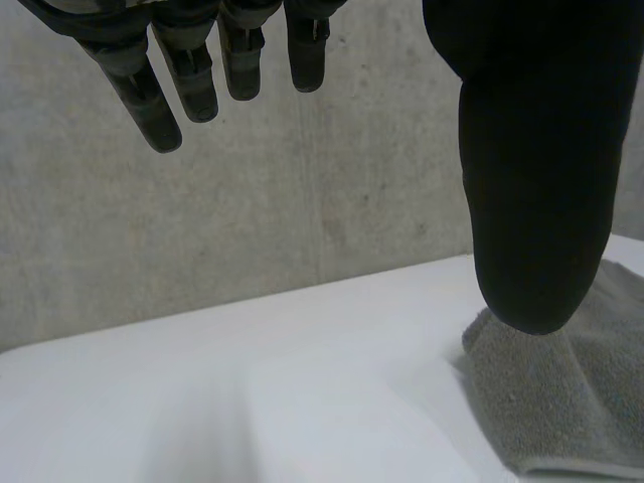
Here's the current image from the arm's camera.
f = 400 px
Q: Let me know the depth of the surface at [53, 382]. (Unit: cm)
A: 51.5cm.
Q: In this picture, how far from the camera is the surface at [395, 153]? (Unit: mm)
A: 734mm.
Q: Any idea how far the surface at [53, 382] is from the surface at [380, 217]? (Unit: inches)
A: 22.6in.
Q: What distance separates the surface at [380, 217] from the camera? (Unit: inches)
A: 29.8in.
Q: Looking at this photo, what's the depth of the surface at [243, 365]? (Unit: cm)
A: 51.2cm.
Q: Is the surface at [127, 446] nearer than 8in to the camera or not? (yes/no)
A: No.
